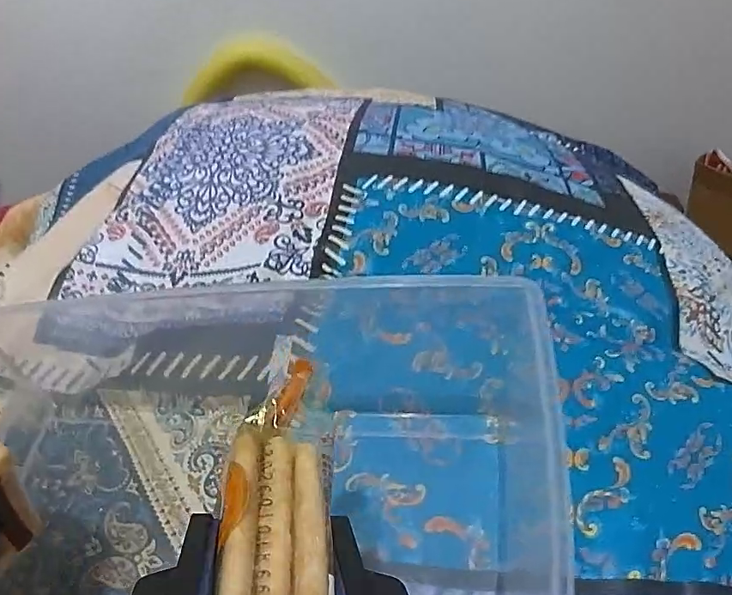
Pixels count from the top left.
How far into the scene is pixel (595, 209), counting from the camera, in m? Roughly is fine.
0.36 meters
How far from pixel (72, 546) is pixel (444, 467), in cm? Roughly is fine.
16 centimeters
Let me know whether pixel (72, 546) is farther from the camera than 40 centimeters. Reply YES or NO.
NO
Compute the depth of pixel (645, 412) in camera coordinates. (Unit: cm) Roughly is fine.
22 centimeters
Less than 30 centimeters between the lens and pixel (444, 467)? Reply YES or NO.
YES
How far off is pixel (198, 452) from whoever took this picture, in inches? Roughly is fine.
9 inches
